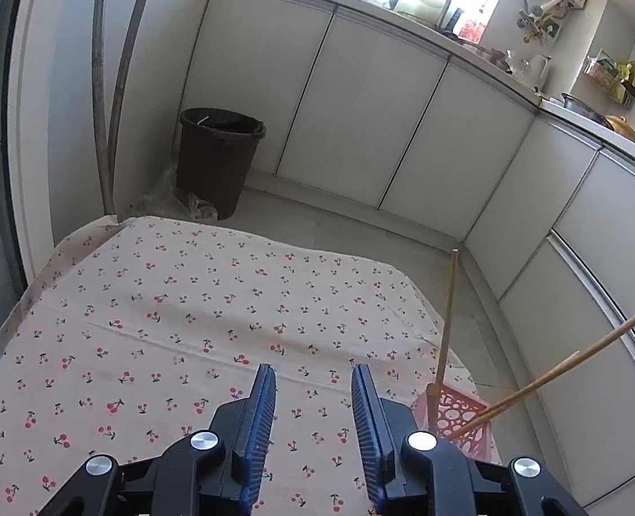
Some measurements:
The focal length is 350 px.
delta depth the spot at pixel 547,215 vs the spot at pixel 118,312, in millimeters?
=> around 563mm
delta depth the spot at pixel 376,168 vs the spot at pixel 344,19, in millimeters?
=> around 301mm
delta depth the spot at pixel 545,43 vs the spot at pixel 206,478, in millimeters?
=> around 1198mm
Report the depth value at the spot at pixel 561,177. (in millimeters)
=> around 879mm
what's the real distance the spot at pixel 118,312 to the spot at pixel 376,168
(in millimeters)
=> around 1029mm
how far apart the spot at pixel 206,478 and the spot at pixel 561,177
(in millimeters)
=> around 1173mm
